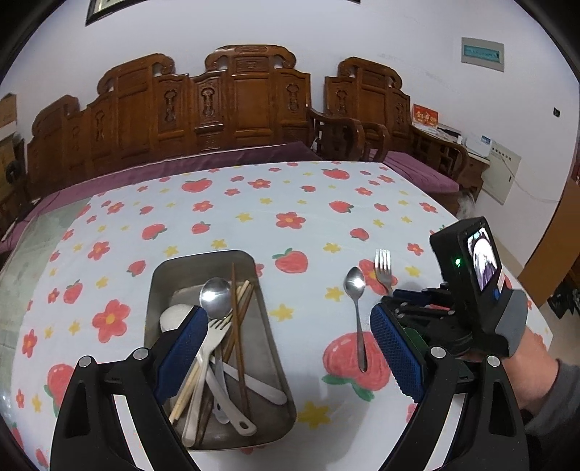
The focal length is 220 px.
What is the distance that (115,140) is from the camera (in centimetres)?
88.7

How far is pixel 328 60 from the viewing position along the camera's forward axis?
101.7cm

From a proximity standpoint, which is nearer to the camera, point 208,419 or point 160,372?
point 160,372

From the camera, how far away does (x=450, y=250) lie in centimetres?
13.7

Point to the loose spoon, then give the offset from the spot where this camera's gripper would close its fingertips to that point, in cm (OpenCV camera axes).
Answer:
(355, 296), offset (8.7, 3.1, 14.9)

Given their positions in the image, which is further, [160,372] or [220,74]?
[220,74]

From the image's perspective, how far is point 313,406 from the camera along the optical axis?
0.174 meters

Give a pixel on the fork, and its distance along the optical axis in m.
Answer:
[383,263], 0.313 m

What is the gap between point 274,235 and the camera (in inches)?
14.65

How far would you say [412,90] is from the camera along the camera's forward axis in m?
1.186

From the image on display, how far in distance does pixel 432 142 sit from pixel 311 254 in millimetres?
1413

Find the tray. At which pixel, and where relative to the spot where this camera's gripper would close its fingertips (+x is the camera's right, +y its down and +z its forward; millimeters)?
(203, 258), offset (-103, -20, 122)

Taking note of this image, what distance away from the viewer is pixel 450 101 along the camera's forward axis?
1.261 meters

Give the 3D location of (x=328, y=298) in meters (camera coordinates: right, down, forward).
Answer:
(0.050, 0.067, 0.279)

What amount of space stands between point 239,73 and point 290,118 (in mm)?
414

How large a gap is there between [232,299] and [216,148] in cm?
110.7

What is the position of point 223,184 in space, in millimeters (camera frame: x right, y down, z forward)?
(-163, -153, 518)

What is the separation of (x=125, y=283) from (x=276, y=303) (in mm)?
231

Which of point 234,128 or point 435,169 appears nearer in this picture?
point 234,128

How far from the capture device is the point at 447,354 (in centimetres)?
6.4
